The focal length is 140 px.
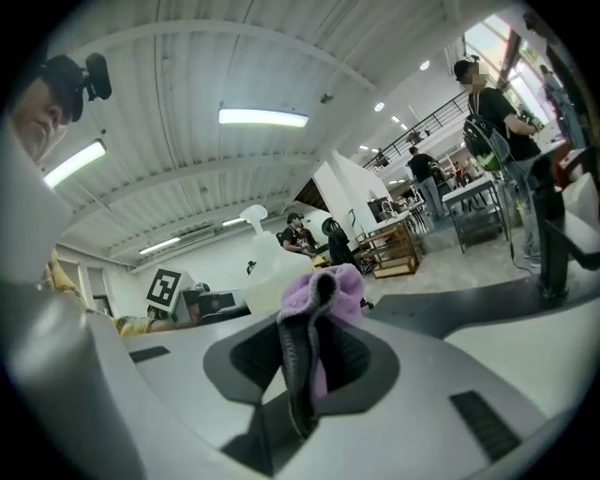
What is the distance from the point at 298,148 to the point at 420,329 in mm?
3216

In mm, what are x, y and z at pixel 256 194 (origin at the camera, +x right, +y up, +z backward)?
(-1289, 1282, -3689)

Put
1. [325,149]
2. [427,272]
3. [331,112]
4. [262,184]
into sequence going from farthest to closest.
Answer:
[262,184] → [325,149] → [331,112] → [427,272]

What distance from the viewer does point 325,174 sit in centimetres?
350.9

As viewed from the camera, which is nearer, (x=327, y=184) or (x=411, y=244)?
(x=411, y=244)

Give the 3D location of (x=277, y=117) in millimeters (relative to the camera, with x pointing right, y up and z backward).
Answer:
(-312, 1524, -1406)

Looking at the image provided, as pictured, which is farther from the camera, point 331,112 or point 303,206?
point 303,206

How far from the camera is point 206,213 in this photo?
3187mm

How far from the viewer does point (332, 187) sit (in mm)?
3501

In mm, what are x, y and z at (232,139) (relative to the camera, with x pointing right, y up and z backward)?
(-1061, 1520, -1711)

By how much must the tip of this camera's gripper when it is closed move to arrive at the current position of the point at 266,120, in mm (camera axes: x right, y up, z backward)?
(-438, 1525, -1283)

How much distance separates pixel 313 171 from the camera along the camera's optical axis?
3276mm

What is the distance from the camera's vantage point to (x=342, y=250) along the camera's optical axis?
45.19 inches

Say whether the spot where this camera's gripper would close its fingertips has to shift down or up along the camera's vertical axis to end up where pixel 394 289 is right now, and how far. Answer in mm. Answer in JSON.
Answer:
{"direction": "down", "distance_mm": 563}

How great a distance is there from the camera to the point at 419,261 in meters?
1.807

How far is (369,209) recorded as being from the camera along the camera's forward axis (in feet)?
8.543

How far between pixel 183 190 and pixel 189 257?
8.481 ft

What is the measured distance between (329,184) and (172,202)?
3.608 metres

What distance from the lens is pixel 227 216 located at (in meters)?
3.682

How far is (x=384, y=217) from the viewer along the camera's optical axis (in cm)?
280.1

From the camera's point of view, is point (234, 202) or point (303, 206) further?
point (303, 206)

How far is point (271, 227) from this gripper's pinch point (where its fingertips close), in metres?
4.649

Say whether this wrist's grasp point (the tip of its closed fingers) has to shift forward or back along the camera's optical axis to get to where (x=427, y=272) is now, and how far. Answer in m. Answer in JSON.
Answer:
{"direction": "forward", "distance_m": 1.342}

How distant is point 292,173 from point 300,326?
384.7 cm

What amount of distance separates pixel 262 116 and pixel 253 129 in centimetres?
54.8

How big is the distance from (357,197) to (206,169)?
269.0 centimetres

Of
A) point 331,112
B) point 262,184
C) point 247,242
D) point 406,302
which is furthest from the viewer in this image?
point 247,242
